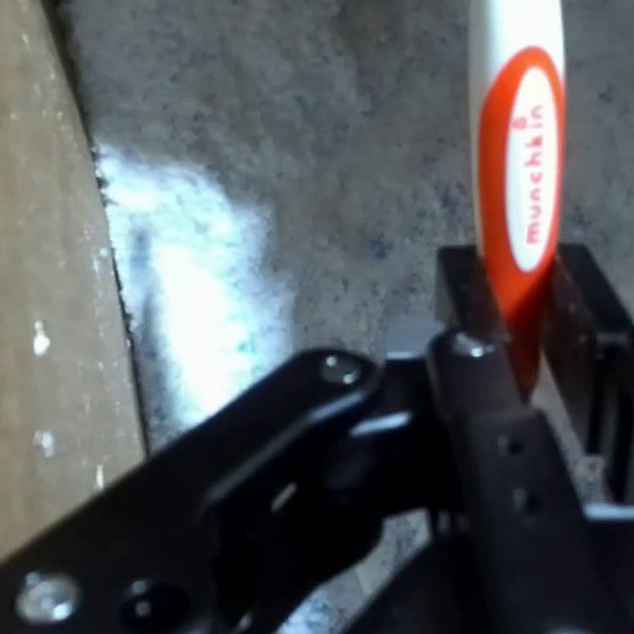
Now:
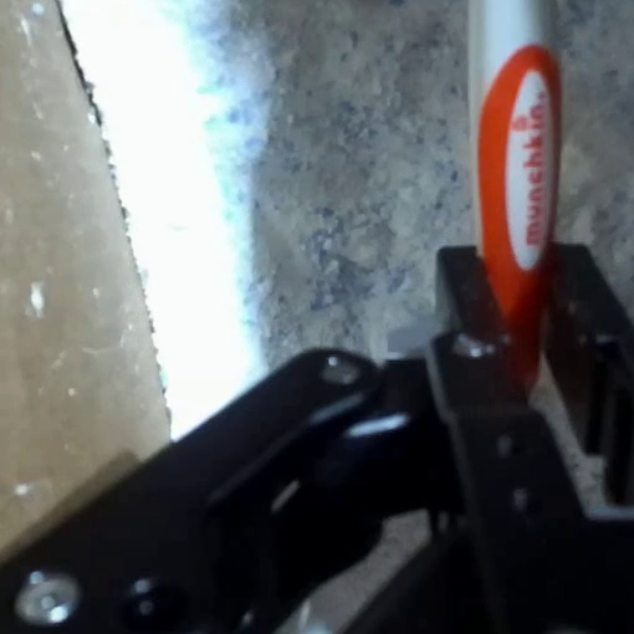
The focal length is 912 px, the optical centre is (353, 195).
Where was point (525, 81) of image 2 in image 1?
moved
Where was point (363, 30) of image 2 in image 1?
[354, 277]
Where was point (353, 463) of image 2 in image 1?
on the gripper
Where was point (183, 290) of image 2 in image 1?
hidden
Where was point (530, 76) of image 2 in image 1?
moved
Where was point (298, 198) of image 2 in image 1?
hidden
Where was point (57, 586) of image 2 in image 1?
on the gripper
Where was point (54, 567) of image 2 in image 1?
on the gripper
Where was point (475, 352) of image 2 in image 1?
on the gripper
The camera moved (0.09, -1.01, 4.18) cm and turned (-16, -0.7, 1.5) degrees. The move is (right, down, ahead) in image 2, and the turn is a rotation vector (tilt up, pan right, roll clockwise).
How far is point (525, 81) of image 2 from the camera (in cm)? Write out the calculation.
Same point in image 1: it moved, so can't triangulate
Estimated depth ≈ 14.9 cm
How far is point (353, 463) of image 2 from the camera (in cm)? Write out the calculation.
Same point in image 1: it moves with the camera, so can't triangulate
Estimated depth ≈ 11.8 cm
